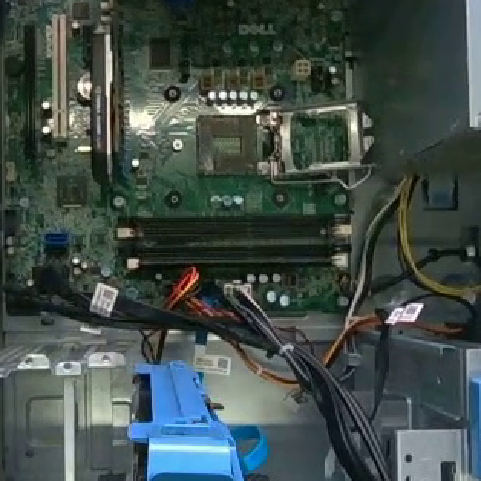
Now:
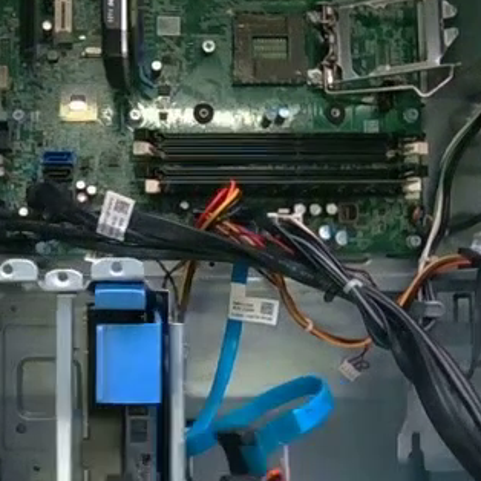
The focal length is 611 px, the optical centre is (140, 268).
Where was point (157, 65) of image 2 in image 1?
[135, 162]
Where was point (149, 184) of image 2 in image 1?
[130, 262]
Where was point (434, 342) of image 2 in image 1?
[346, 391]
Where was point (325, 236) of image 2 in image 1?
[271, 300]
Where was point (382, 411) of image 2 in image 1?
[319, 435]
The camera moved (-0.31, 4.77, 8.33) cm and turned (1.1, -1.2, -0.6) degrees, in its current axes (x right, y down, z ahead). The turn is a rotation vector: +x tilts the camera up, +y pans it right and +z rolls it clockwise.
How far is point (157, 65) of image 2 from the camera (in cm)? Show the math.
In image 1: (135, 162)
Lens distortion: small
Corrected for the turn = (135, 162) rotated by (-1.1, 1.2, 0.6) degrees = (149, 174)
Shift in y = 174 - 65 = 109 px
Pixels from centre = 174 - 268 = -94 px
Depth = (focal length * move down - pixels from centre * move ahead) / shift = (611 * 4.77 - (-94) * 8.33) / 109 = (2914.47 - (-783.02)) / 109 = 3697.49 / 109 = 33.9 cm
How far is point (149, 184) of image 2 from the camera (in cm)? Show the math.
In image 1: (130, 262)
Lens distortion: small
Corrected for the turn = (130, 262) rotated by (-1.1, 1.2, 0.6) degrees = (143, 274)
Shift in y = 274 - 184 = 90 px
Pixels from centre = 274 - 268 = 6 px
Depth = (focal length * move down - pixels from centre * move ahead) / shift = (611 * 4.77 - 6 * 8.33) / 90 = (2914.47 - 49.98) / 90 = 2864.49 / 90 = 31.8 cm
